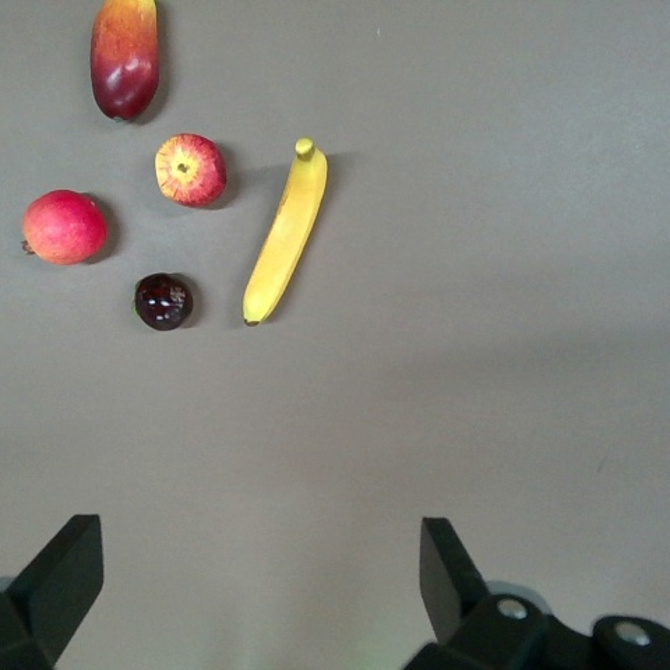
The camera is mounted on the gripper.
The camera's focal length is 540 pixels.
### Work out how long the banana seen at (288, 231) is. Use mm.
182 mm.

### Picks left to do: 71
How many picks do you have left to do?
71 picks

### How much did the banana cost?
Can't tell from the photo

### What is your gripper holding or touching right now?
Nothing, it's empty

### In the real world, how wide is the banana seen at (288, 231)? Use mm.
41 mm.

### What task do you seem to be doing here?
Probably picking up or sorting fruit

